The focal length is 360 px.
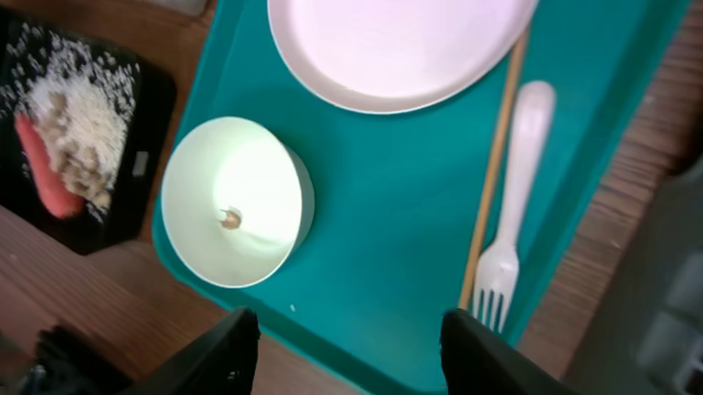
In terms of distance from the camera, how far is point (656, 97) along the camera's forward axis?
20.7 cm

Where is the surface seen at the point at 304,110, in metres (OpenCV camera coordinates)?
(-0.034, -0.067, 0.277)

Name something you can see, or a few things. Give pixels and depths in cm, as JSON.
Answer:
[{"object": "teal rectangular serving tray", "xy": [397, 241], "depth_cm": 25.5}, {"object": "large white round plate", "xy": [397, 44], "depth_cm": 25.0}, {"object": "white plastic fork", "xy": [514, 209], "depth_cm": 22.0}, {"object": "small white bowl", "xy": [237, 203], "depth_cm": 29.7}]

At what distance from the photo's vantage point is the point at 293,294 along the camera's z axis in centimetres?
28.4

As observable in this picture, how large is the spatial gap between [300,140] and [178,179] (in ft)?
0.322

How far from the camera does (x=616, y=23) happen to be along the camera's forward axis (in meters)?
0.209

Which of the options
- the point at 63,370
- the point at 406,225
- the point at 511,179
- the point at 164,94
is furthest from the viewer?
the point at 63,370

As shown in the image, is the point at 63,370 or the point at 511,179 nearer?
the point at 511,179

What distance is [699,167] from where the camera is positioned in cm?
18.0

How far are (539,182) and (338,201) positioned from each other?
0.448ft

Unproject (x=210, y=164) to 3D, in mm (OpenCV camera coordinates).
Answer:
(-111, -26, 288)

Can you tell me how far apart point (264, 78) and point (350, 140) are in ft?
0.304

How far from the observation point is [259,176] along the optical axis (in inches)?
11.42

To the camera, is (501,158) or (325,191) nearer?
(501,158)

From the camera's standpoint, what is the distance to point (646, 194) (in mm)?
209

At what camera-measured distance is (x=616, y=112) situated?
7.97 inches

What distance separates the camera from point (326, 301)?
0.275 m

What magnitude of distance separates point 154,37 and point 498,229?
13.40 inches
